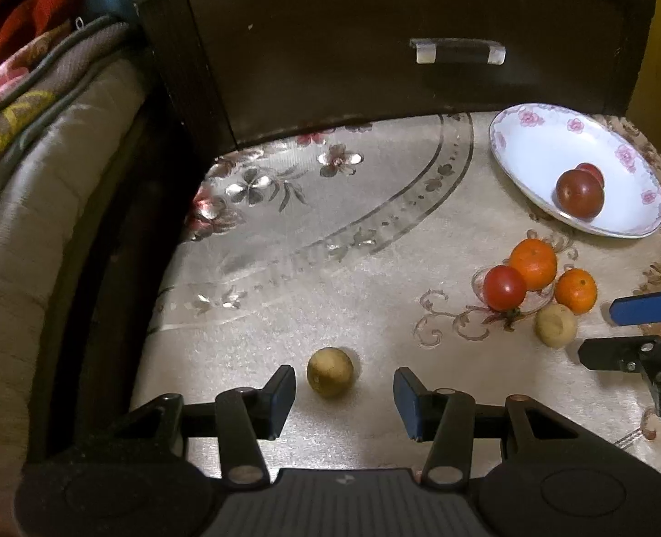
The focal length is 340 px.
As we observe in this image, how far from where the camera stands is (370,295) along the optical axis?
0.717 feet

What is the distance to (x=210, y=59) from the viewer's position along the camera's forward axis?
24.8cm

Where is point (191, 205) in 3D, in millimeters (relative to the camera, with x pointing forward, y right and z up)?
(289, -126, 59)

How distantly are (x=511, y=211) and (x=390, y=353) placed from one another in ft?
0.516

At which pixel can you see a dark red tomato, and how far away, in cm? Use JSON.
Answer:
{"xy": [579, 193], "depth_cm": 20.0}

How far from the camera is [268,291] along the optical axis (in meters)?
0.228

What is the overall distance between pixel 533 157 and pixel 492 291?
167 millimetres

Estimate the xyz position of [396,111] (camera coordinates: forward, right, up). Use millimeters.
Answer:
(311, 64, 159)

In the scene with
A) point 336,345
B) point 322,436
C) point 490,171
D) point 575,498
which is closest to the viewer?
point 575,498

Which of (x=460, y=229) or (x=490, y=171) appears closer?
(x=460, y=229)

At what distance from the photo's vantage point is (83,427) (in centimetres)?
13.0

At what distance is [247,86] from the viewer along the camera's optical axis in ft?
0.905

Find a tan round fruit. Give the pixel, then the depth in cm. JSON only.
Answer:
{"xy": [556, 326], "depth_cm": 16.9}

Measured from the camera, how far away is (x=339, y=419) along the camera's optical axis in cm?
17.4

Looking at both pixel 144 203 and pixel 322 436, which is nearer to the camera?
pixel 322 436

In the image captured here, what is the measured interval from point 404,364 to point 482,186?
0.171 metres

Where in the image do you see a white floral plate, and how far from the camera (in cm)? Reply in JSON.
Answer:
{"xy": [515, 143], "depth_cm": 27.0}

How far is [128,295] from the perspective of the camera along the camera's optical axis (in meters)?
0.206

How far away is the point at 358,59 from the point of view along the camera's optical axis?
266 millimetres

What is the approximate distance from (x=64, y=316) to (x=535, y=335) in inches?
11.31

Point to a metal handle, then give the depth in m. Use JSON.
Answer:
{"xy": [458, 52], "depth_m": 0.244}
